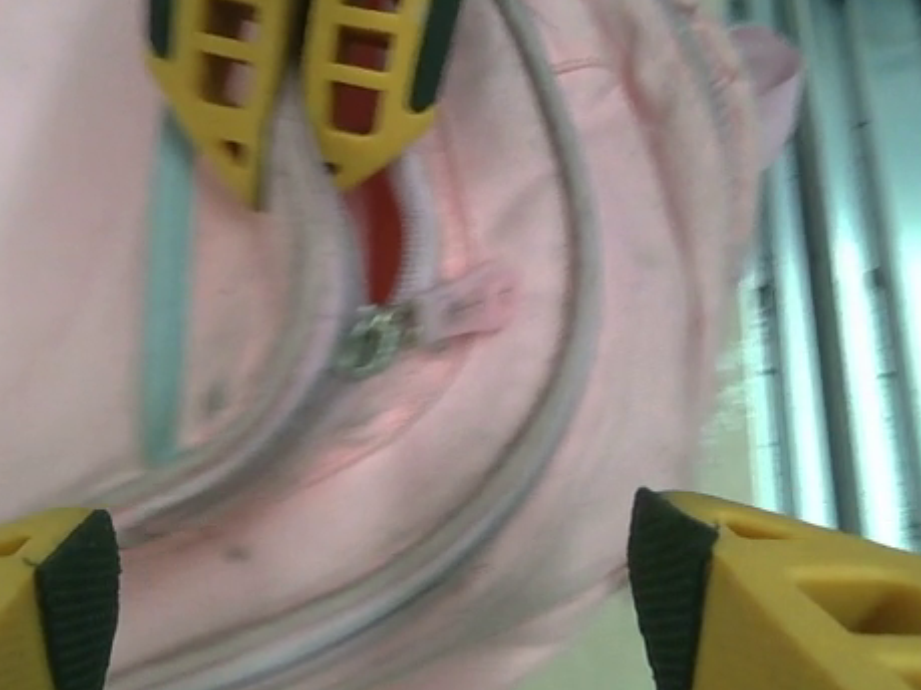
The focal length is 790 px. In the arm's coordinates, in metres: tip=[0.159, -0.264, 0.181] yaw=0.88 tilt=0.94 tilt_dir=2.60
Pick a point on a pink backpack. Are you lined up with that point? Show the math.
Pink backpack: pixel (366, 422)
Where the gripper would land, going straight down: (443, 580)
Gap right in the picture ~ -0.013 m
Gap up in the picture ~ 0.028 m
Picture right, in the arm's axes = (cos(yaw), sin(yaw)) = (cos(0.88), sin(0.88)) = (0.637, 0.771)
Picture up, in the arm's axes = (-sin(yaw), cos(yaw)) = (-0.771, 0.637)
Move = gap right * picture right + gap up * picture up = -0.013 * (0.637, 0.771) + 0.028 * (-0.771, 0.637) = (-0.030, 0.008) m
Target = tip + move = (0.159, -0.264) + (-0.030, 0.008) = (0.129, -0.256) m
Distance to move = sqrt((-0.030)**2 + 0.008**2) = 0.031 m
Lined up (within 0.02 m)? 0.031 >= 0.02, so no
